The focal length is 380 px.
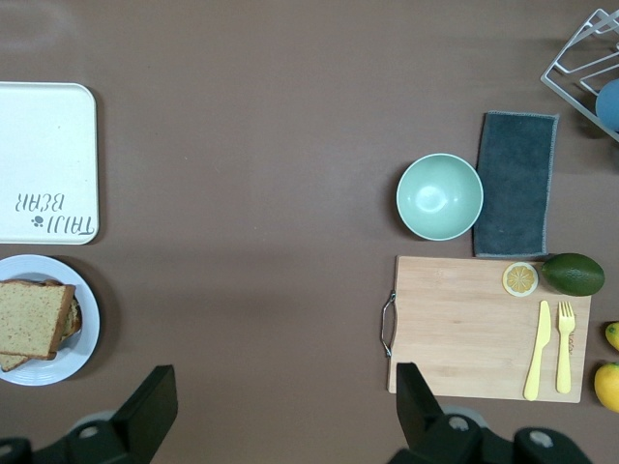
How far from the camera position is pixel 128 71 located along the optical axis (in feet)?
2.009

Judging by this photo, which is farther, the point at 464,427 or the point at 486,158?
the point at 486,158

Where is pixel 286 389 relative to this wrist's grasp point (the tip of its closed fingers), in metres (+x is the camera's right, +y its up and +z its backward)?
(-0.032, -0.211, -0.485)

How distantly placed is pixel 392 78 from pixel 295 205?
10.23 inches

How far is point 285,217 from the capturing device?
0.626 metres

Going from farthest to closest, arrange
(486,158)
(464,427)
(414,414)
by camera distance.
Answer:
(486,158) > (414,414) > (464,427)

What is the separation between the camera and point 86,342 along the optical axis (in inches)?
24.40

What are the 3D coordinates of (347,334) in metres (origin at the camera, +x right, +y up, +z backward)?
(0.062, -0.173, -0.640)

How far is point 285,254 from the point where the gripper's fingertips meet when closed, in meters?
0.469

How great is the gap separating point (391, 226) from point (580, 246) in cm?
32.1

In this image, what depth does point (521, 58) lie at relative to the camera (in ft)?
1.975

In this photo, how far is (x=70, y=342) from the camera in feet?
2.060

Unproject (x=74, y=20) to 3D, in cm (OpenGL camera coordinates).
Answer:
(-38.8, 34.9, -60.8)

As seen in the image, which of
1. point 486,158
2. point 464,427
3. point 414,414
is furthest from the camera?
point 486,158

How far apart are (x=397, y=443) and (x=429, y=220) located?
0.394 meters

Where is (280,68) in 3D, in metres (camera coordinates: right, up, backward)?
(-0.052, 0.270, -0.609)

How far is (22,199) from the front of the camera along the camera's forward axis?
0.629 meters

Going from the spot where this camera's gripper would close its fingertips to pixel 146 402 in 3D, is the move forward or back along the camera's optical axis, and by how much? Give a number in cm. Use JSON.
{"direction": "back", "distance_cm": 4.2}

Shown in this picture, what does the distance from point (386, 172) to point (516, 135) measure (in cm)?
22.0

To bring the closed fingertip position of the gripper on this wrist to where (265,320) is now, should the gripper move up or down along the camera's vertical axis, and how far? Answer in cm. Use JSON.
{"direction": "down", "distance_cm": 8.9}

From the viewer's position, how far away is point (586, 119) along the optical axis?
60.8 cm

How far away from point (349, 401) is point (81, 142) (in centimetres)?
63.3

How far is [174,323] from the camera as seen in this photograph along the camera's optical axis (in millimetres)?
643

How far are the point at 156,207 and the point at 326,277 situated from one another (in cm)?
31.0

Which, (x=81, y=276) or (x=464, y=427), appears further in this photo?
(x=81, y=276)

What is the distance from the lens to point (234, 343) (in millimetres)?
644
